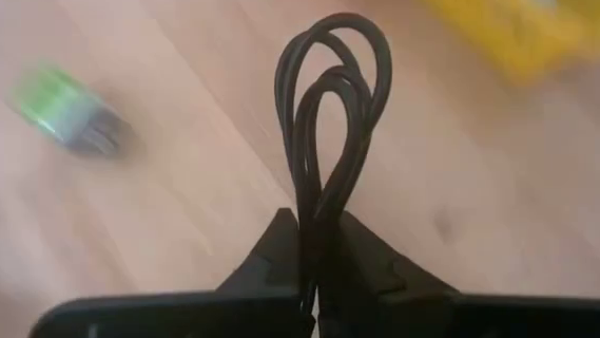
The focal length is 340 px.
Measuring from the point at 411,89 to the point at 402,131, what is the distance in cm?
2.4

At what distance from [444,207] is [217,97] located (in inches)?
5.29

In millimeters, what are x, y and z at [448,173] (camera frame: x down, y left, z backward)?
(2, -73, -171)

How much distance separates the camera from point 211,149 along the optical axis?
7.46 inches

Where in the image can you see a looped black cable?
(325, 111)

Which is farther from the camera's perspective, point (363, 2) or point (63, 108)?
point (363, 2)

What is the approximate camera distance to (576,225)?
0.520 ft

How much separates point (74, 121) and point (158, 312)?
0.175m

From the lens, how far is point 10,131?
0.210 meters

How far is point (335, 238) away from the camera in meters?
0.094

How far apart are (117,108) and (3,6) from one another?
12.7 centimetres

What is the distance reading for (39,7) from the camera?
0.754ft

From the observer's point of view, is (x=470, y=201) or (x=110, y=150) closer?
(x=470, y=201)

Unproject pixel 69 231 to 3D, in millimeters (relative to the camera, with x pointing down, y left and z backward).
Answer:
(36, 131, -189)

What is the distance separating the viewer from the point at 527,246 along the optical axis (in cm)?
15.9

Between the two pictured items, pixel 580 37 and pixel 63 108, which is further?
pixel 63 108

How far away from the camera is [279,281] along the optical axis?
6.3 cm

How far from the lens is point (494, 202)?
165mm
